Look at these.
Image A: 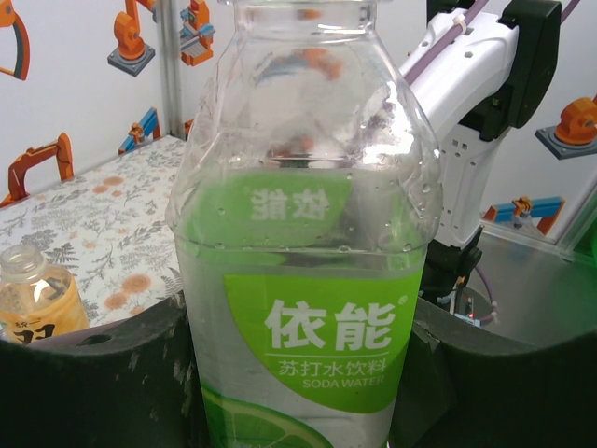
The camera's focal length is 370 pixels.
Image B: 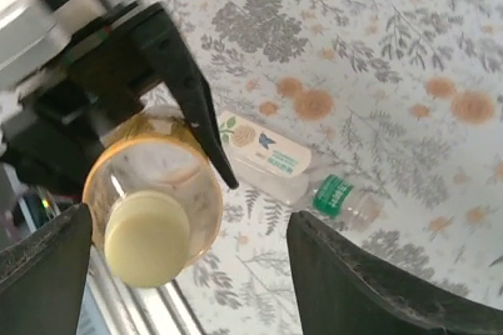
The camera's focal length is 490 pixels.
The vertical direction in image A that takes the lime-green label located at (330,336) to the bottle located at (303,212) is up.
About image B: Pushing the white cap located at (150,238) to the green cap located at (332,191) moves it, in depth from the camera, farther
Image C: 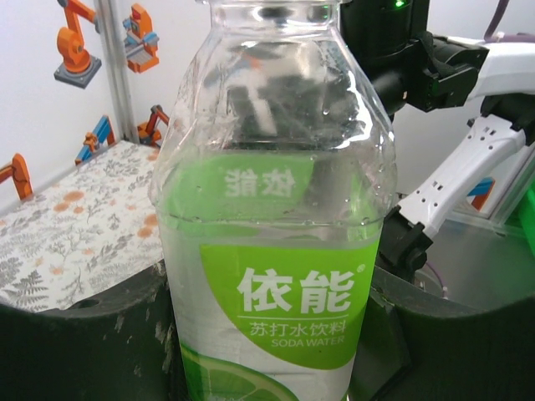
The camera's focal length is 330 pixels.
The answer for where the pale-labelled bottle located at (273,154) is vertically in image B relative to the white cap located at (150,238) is up.
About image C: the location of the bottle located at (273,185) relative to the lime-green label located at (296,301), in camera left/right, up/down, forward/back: 5 millimeters to the left, 26 millimeters up and 7 millimeters back
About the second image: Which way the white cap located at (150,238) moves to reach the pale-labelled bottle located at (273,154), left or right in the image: right.
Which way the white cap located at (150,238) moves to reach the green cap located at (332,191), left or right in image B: right.
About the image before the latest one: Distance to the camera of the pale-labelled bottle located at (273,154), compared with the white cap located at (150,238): farther.
